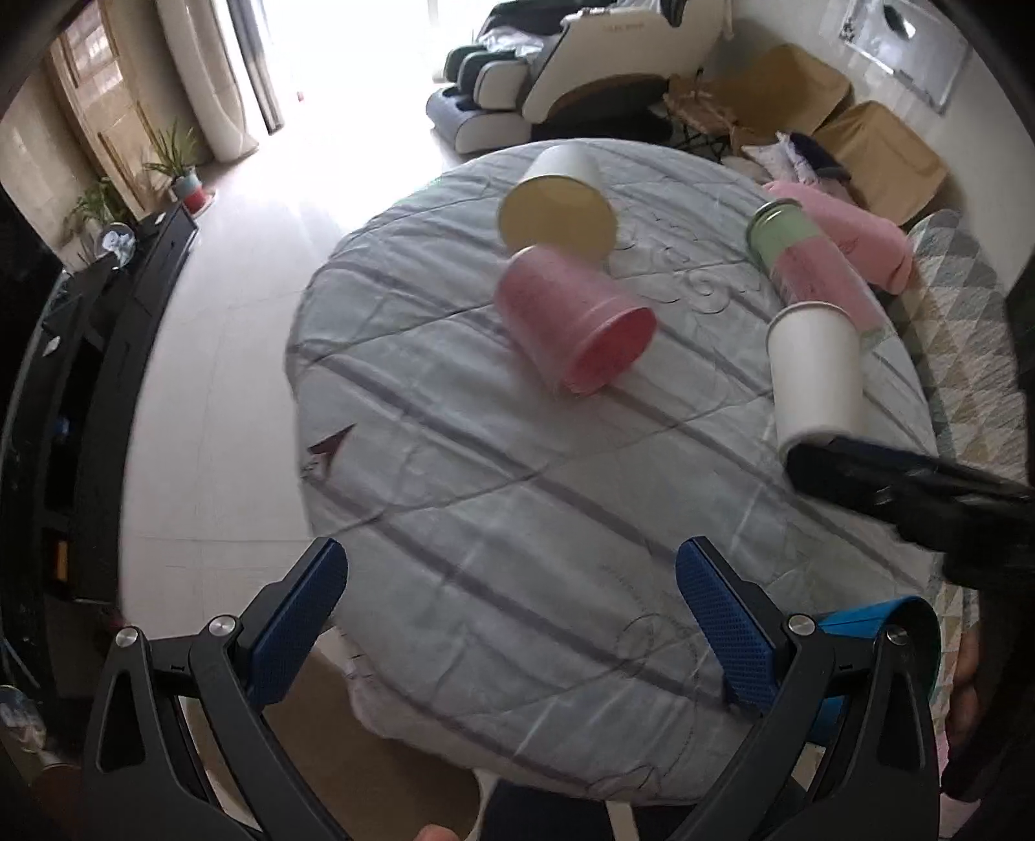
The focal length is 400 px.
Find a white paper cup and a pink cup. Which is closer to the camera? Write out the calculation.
White paper cup: pixel (558, 206), depth ≈ 20.4 cm
Pink cup: pixel (580, 328), depth ≈ 17.4 cm
Compare the depths: 17.4 < 20.4
Closer: pink cup
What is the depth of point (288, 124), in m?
1.65
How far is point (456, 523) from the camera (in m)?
0.19
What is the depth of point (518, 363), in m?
0.22
